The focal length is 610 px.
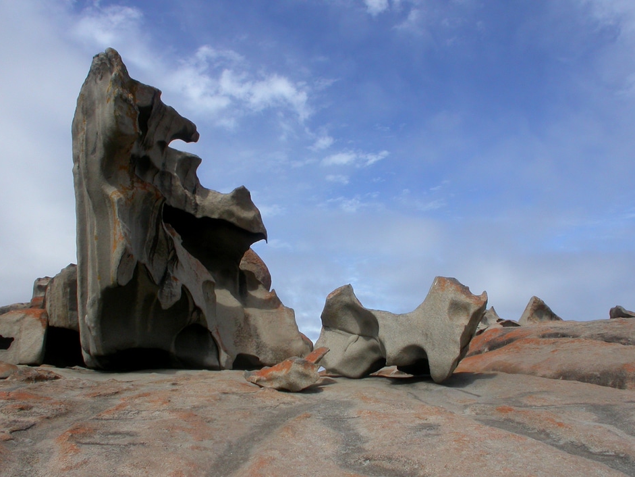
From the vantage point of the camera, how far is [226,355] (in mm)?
6461

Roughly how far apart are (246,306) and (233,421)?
4275mm

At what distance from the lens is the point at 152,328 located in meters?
5.91

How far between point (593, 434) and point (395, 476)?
50.5 inches

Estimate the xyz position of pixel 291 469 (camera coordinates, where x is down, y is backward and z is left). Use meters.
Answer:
(1.00, -2.66, 0.11)

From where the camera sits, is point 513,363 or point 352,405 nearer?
point 352,405

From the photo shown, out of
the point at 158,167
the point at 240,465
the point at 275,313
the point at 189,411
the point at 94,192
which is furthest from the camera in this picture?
the point at 275,313

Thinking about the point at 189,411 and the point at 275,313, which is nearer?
the point at 189,411

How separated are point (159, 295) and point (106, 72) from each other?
6.73ft

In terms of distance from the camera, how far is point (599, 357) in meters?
5.01

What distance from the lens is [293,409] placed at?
3.96m

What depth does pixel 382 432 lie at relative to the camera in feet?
10.5

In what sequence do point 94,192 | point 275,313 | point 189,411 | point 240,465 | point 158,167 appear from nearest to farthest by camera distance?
1. point 240,465
2. point 189,411
3. point 94,192
4. point 158,167
5. point 275,313

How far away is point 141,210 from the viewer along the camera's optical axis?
219 inches

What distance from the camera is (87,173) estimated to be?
5.38 meters

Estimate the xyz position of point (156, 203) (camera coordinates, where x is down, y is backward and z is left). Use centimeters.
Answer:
(-32, -572, 151)

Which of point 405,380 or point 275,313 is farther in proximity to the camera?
point 275,313

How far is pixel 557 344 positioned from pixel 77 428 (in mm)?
4451

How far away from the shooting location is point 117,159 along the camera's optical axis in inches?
214

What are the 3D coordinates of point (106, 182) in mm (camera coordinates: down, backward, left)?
(-489, -5376, 1851)

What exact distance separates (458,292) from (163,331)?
2906mm

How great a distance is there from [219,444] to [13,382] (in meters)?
2.13

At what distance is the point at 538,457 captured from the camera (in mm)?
2794
